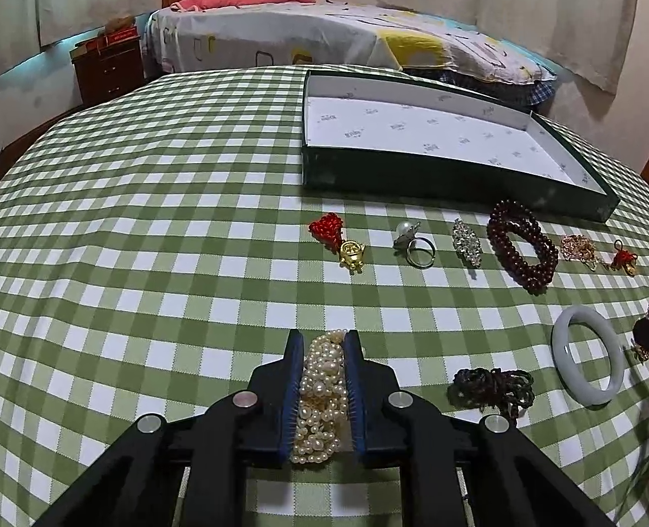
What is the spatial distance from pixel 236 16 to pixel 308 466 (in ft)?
3.802

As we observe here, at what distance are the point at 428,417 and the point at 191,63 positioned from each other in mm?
1570

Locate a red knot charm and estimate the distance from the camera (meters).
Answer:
(336, 240), 0.179 meters

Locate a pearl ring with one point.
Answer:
[416, 243]

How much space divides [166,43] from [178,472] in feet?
6.475

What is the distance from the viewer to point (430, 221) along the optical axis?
20.6 cm

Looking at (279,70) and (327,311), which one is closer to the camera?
(327,311)

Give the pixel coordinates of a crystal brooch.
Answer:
(467, 243)

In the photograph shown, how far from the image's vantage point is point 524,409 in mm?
121

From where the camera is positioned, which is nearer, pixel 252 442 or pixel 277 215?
pixel 252 442

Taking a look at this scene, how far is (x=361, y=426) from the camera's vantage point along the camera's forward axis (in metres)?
0.072

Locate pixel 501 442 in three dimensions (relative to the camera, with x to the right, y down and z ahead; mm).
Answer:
(43, 44, 58)

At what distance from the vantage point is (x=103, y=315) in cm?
13.9

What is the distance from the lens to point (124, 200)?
200mm

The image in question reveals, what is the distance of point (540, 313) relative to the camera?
159mm

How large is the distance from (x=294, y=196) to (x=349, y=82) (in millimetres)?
218

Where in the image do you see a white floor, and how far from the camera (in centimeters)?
[429, 134], 29.9 centimeters

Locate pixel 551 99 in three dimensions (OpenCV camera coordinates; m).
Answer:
(1.282, -0.928, 1.228)

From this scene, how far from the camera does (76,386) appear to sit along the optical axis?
4.33 inches

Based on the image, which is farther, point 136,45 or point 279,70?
point 136,45

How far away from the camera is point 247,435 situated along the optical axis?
0.222ft
